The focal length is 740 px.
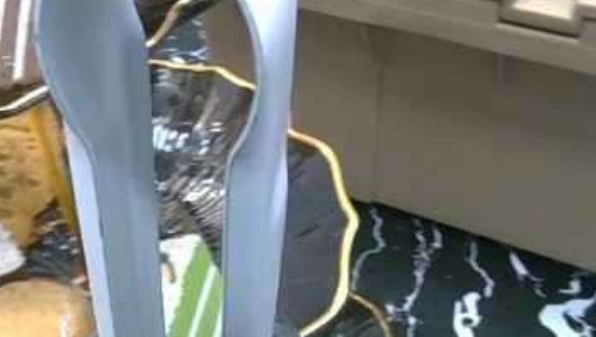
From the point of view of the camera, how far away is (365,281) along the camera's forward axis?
431 millimetres

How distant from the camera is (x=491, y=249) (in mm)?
444

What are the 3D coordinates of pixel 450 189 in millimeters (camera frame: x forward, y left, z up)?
(426, -85, -13)

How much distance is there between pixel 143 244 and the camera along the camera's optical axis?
3.53 inches

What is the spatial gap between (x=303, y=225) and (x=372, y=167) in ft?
0.594

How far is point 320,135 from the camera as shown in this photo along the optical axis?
1.435 feet

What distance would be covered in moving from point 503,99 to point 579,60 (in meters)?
0.056

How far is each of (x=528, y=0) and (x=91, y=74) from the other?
262mm

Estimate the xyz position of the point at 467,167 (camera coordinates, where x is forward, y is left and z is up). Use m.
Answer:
(0.406, -0.089, -0.001)

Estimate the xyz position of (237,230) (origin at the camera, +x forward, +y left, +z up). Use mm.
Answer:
(85, 7, -7)

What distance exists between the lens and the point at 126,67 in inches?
3.24

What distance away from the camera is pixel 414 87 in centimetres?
38.2

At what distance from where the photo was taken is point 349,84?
39.8cm

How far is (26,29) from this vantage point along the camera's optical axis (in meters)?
0.161

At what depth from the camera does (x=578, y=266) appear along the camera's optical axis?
421 mm

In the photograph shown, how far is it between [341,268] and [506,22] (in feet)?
0.436
